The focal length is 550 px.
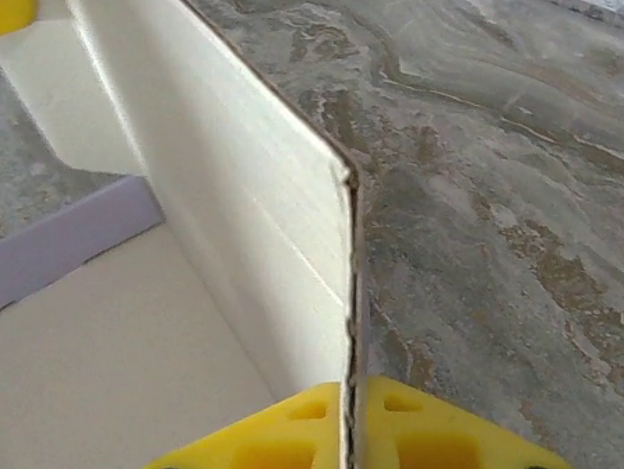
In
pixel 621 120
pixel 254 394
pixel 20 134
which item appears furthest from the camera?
pixel 20 134

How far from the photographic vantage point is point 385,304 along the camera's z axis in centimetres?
28.4

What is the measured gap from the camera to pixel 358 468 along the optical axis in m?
0.066

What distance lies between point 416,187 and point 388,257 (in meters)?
0.051

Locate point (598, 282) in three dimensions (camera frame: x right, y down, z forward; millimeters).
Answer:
(150, 25, 277)

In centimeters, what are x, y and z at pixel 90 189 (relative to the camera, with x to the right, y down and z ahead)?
(-13.7, -2.9, 34.6)

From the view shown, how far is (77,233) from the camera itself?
0.292m

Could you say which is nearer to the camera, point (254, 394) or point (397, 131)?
point (254, 394)

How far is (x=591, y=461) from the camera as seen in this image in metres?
0.233

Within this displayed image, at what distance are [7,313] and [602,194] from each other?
33.3 centimetres

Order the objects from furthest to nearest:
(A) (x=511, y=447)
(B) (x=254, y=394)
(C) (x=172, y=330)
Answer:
(C) (x=172, y=330) → (B) (x=254, y=394) → (A) (x=511, y=447)

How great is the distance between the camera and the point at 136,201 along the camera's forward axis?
29.9 cm

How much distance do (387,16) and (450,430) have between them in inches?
15.65

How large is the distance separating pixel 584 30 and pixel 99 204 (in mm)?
357

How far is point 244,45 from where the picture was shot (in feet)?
1.345

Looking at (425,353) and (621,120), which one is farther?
(621,120)

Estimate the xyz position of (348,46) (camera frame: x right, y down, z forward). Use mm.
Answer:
(27, -140, 399)

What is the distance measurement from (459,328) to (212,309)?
12.4cm

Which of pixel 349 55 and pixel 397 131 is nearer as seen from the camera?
pixel 397 131

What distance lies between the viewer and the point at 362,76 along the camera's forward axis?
14.97 inches

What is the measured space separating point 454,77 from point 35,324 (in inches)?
11.71

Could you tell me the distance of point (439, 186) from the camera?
321mm

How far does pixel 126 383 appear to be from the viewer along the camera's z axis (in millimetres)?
264
